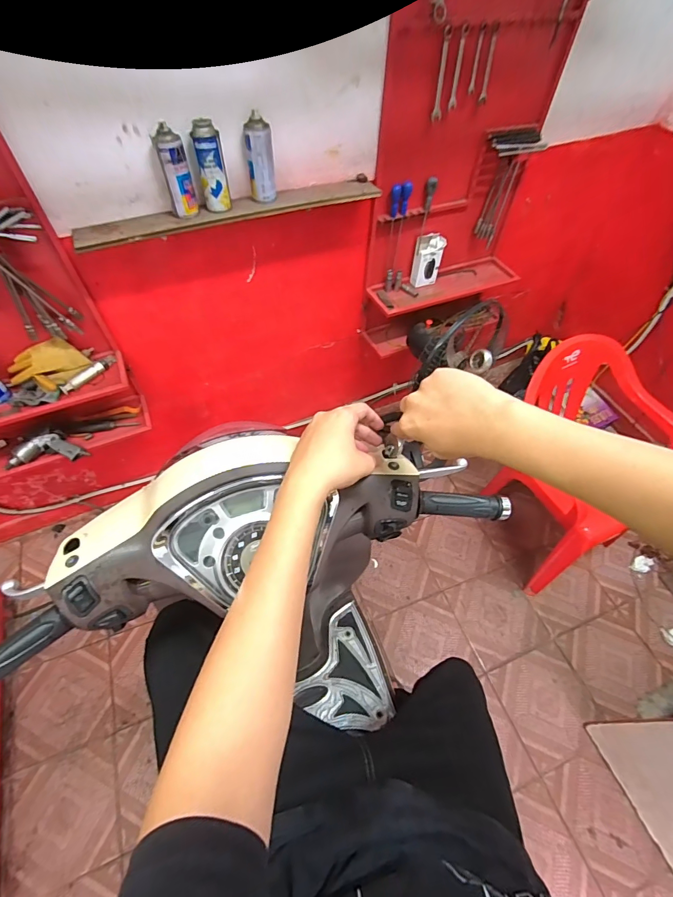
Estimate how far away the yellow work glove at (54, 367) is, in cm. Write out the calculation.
Edges: (9, 386), (72, 344)
Physical span across the view ~ 20.8 cm
Apparent span = sqrt((72 - 9)**2 + (386 - 344)**2) = 76 px
Focal length ~ 400 px
Distance from the camera = focal length * physical span / apparent span = 400 * 20.8 / 76 = 109.5 cm
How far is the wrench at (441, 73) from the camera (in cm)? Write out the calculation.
Edges: (447, 25), (435, 121)
Physical span across the view ~ 25.1 cm
Apparent span = sqrt((447 - 435)**2 + (121 - 25)**2) = 97 px
Distance from the camera = focal length * physical span / apparent span = 400 * 25.1 / 97 = 103.5 cm
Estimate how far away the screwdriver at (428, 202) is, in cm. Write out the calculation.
Edges: (435, 176), (421, 234)
Physical span across the view ~ 19.3 cm
Apparent span = sqrt((435 - 421)**2 + (234 - 176)**2) = 60 px
Distance from the camera = focal length * physical span / apparent span = 400 * 19.3 / 60 = 128.7 cm
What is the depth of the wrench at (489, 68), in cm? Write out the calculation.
Edges: (497, 22), (481, 104)
Physical span across the view ~ 22.1 cm
Apparent span = sqrt((497 - 481)**2 + (104 - 22)**2) = 84 px
Distance from the camera = focal length * physical span / apparent span = 400 * 22.1 / 84 = 105.2 cm
